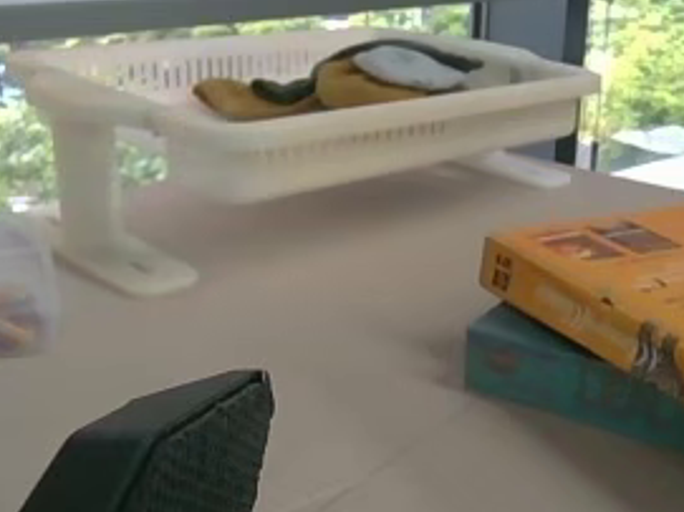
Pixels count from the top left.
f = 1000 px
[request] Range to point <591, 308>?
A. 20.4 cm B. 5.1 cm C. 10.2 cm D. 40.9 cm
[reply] D.
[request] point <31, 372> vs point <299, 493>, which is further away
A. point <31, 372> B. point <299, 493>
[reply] A.
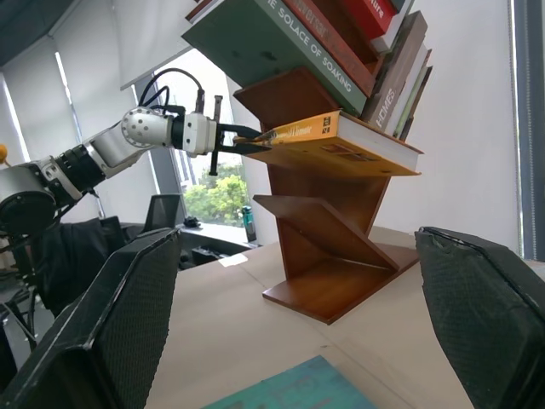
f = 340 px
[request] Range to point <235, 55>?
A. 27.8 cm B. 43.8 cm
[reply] B.
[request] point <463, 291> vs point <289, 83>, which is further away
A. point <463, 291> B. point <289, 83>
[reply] B.
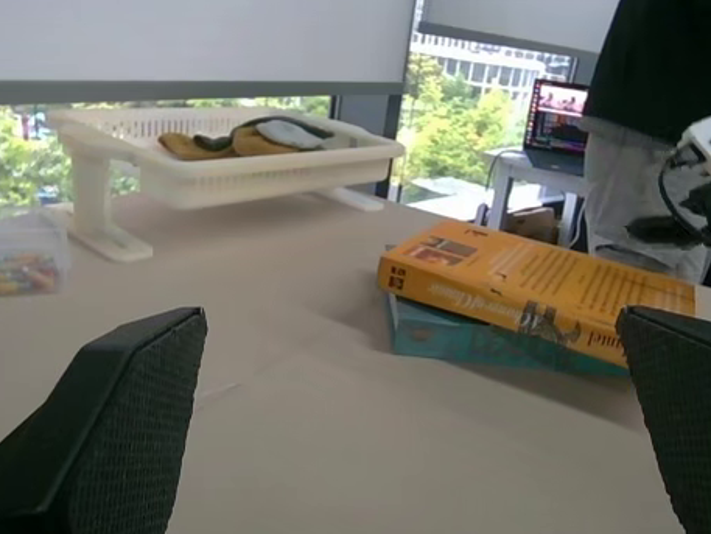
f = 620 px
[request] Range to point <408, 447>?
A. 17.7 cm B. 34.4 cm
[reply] B.
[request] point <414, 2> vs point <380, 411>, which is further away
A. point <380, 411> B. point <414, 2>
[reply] B.
